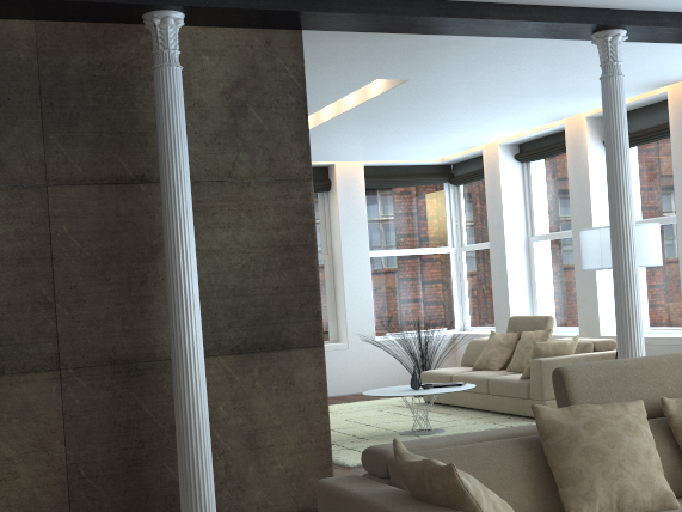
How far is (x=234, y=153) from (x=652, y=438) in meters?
3.10

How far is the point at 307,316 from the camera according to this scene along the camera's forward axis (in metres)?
6.34

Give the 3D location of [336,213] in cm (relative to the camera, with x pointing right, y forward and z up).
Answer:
(-6, 1384, 55)

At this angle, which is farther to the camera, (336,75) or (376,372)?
(376,372)

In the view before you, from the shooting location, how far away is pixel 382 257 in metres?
14.3

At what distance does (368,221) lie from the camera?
14.3 metres

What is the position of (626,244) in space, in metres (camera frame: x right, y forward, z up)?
(1.86, 6.86, 0.07)

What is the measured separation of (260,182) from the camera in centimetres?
629

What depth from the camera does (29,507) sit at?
5703mm

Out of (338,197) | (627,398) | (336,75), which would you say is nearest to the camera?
(627,398)

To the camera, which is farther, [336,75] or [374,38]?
[336,75]

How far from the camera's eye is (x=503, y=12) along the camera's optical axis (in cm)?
646

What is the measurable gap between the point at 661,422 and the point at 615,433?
414 mm

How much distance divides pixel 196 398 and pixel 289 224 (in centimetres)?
122

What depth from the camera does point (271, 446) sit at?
20.4 ft

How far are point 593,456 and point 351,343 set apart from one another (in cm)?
982

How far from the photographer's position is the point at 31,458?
5.72m

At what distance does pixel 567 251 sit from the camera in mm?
12219

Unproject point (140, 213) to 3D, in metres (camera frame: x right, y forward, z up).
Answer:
(-1.13, 6.02, 0.24)

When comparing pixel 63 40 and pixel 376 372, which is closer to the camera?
pixel 63 40

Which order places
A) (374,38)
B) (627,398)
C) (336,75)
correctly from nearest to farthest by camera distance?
(627,398) → (374,38) → (336,75)

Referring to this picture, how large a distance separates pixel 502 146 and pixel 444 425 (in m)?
4.40

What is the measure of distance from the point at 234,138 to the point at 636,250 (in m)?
2.71
